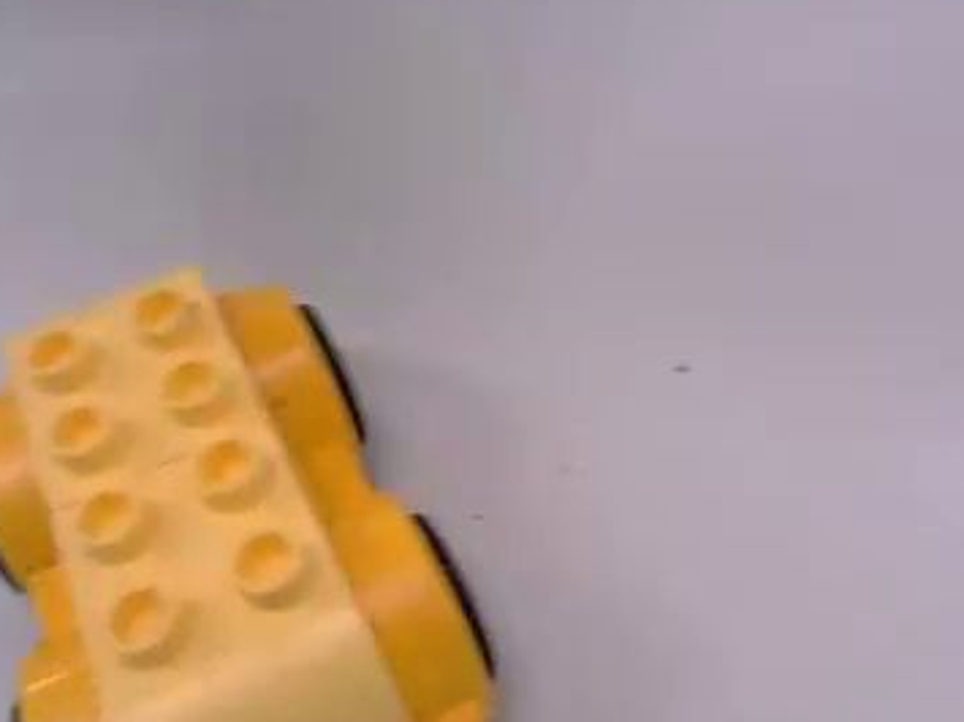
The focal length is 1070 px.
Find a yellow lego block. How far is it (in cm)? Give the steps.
Position in the image: (259, 674)
Edges: (23, 668), (371, 489)
Apparent size = √((371 − 23)² + (668 − 489)²) = 391 px
Actual size ≈ 5.1 cm
Distance = focal length × actual size / apparent size = 1070 × 5.1 / 391 = 14.0 cm
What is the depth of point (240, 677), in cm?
12.7
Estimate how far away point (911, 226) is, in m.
0.213
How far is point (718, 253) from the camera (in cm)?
21.4
